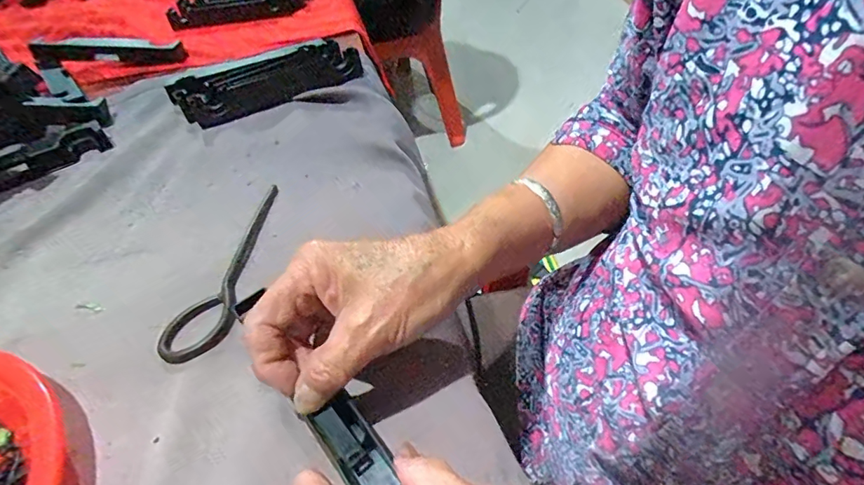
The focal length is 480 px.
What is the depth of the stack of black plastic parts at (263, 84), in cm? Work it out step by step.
Endpoints: (175, 104), (360, 58)
True size ≈ 22.3 cm
Size in pixels = √((360 - 175)² + (104 - 58)²) = 191 px
Distance from the camera = focal length × true size / size in pixels = 480 × 22.3 / 191 = 56.0 cm
